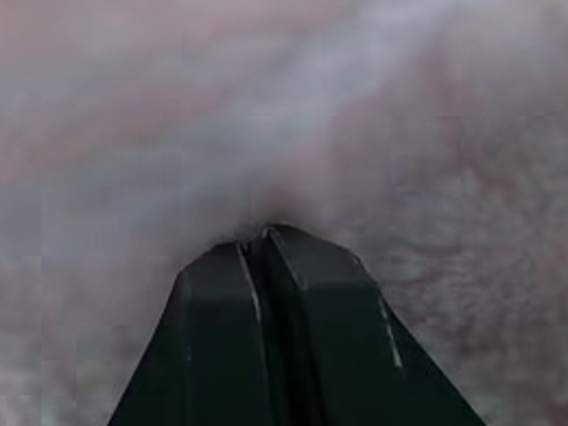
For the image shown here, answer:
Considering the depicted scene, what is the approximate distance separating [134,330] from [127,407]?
0.021m

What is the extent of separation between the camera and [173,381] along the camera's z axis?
0.222ft

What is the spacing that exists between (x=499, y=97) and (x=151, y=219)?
4.3 centimetres

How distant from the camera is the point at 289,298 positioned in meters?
0.075

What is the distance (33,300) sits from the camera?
0.086 metres

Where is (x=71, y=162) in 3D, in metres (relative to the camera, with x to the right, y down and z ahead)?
(-0.025, -0.006, 0.099)

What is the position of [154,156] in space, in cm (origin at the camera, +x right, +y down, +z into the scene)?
(-1.5, -0.7, 10.0)

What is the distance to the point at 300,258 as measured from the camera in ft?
0.260

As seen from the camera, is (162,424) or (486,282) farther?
(486,282)

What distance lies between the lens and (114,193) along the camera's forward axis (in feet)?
0.314

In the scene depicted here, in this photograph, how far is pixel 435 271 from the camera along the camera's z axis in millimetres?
94

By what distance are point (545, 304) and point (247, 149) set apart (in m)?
0.036

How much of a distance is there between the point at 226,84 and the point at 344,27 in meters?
0.016

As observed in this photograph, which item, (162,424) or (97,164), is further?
(97,164)

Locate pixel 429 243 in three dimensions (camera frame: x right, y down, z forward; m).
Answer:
(0.015, 0.003, 0.096)

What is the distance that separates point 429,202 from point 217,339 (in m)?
0.037

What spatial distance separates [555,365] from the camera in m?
0.087

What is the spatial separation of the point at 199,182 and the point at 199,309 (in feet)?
0.084

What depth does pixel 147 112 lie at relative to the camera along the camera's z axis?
104mm

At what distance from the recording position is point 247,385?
68 mm
